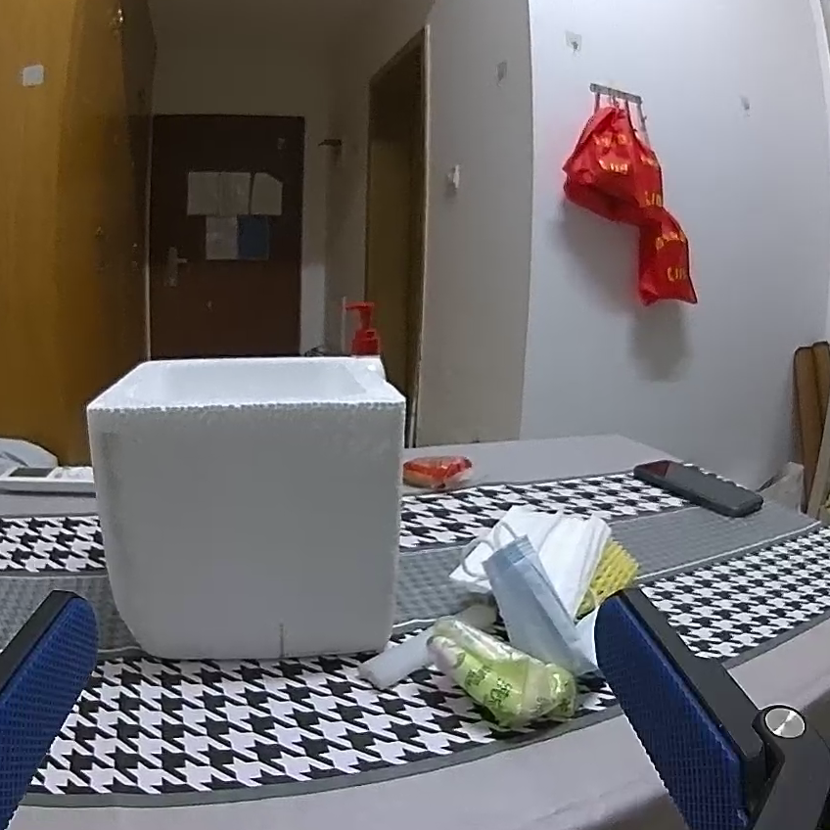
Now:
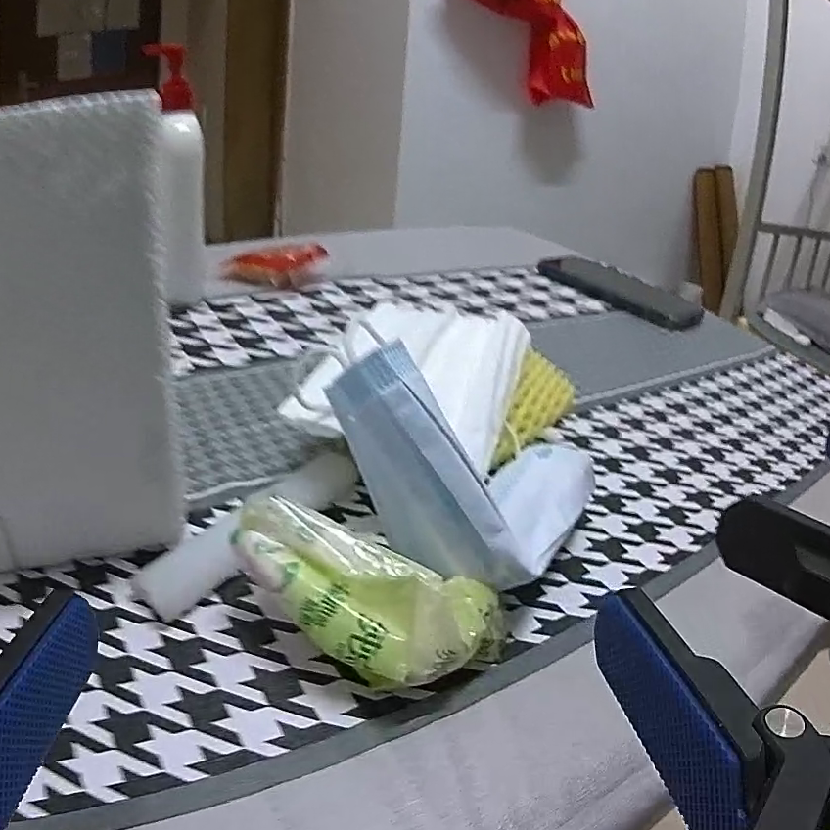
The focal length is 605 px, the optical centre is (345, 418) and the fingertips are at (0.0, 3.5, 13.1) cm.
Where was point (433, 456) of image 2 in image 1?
[542, 599]
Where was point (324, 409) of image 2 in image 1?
[480, 575]
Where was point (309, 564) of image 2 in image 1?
[471, 654]
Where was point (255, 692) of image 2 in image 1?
[434, 725]
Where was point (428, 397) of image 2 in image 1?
[542, 569]
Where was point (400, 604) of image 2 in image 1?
[519, 674]
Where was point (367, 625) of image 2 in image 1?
[500, 685]
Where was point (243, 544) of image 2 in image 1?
[435, 644]
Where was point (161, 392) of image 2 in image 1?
[392, 562]
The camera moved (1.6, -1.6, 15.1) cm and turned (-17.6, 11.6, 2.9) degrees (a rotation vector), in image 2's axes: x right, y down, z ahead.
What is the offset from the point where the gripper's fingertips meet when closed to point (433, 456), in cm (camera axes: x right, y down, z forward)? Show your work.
Match in image 1: (542, 599)
Lens distortion: too large to triangulate
Depth by eye ≈ 16.5 cm
Right of the camera = (x − centre x) × depth ÷ focal length = (433 − 345) × 16.5 ÷ 605 = 2.4 cm
Down from the camera = (y − centre y) × depth ÷ focal length = (456 − 418) × 16.5 ÷ 605 = 1.0 cm
Offset = (right, down, depth) − fingertips = (2.4, 1.0, 16.5) − (0.0, 3.5, 13.1) = (2.4, -2.5, 3.4) cm
Between the fingers? no
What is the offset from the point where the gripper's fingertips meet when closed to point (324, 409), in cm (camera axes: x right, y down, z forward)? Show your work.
Match in image 1: (480, 575)
Lens distortion: too large to triangulate
Depth by eye ≈ 22.5 cm
Right of the camera = (x − centre x) × depth ÷ focal length = (324 − 345) × 22.5 ÷ 605 = -0.8 cm
Down from the camera = (y − centre y) × depth ÷ focal length = (409 − 418) × 22.5 ÷ 605 = -0.3 cm
Offset = (right, down, depth) − fingertips = (-0.8, -0.3, 22.5) − (0.0, 3.5, 13.1) = (-0.8, -3.8, 9.4) cm
Between the fingers? no
